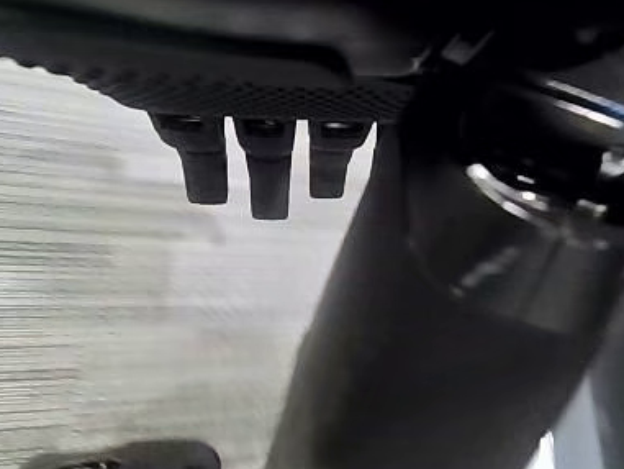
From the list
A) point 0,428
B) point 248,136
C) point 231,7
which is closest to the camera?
point 231,7

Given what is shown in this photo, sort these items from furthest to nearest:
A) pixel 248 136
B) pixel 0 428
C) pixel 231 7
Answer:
pixel 0 428 > pixel 248 136 > pixel 231 7

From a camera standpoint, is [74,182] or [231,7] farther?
[74,182]

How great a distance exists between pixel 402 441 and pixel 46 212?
0.573 meters

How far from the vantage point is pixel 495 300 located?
62 mm

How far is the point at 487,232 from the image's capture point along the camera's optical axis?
0.060m

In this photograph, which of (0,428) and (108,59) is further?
(0,428)

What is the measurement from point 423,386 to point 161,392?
544mm

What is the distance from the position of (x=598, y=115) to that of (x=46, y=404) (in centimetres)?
59.2

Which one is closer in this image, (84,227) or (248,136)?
(248,136)

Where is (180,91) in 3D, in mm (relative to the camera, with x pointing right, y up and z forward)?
(-19, 21, 74)

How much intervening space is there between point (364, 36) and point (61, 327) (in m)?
0.570

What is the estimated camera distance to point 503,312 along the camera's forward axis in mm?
63

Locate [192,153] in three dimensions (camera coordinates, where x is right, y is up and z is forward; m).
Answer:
(-0.036, 0.025, 0.150)

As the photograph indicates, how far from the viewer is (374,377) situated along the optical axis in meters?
0.079

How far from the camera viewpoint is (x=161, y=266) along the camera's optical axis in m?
0.585

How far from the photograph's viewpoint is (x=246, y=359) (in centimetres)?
59.8

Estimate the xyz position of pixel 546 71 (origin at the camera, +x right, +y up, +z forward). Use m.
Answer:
(0.031, 0.021, 0.063)

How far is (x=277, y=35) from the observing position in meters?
0.061

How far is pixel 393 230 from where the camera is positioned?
0.234 ft

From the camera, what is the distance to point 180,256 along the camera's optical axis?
23.42 inches

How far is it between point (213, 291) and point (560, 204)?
566mm
